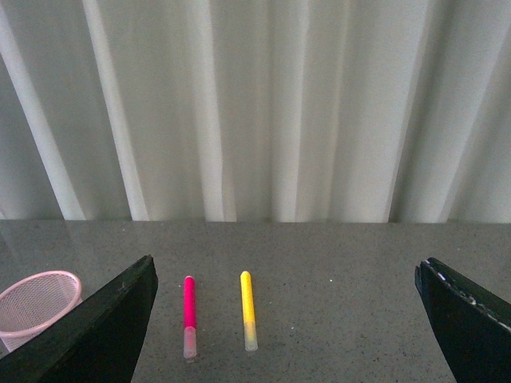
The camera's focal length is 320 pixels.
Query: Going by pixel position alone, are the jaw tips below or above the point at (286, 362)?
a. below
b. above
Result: b. above
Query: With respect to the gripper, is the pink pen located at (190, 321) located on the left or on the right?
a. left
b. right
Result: a. left
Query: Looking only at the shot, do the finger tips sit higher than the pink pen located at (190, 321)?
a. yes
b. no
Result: a. yes
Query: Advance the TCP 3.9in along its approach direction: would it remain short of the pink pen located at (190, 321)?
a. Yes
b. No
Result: a. Yes
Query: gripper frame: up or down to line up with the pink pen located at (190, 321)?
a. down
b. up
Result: a. down
